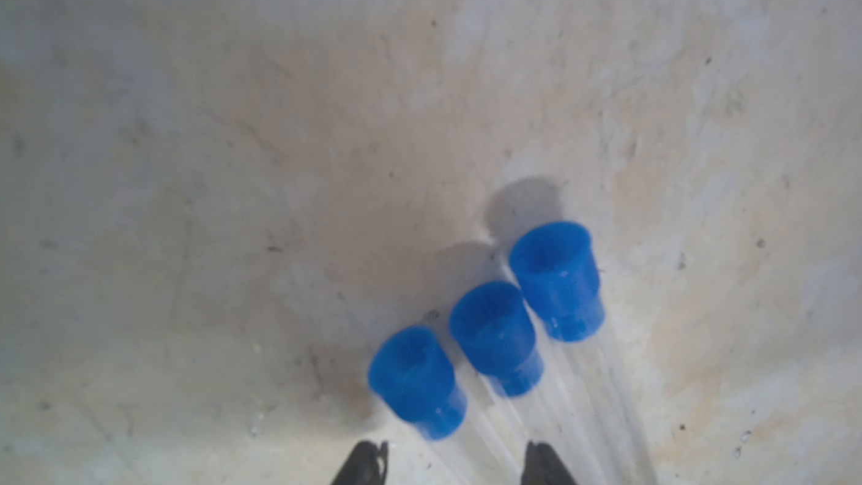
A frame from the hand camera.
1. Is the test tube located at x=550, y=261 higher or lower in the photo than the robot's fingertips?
In the photo, the test tube located at x=550, y=261 appears higher than the robot's fingertips.
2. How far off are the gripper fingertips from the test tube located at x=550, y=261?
0.052 m away.
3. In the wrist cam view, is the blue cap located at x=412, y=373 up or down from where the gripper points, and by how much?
0.028 m up relative to the gripper axis.
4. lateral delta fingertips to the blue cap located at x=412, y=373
Approximately 0.005 m to the left.
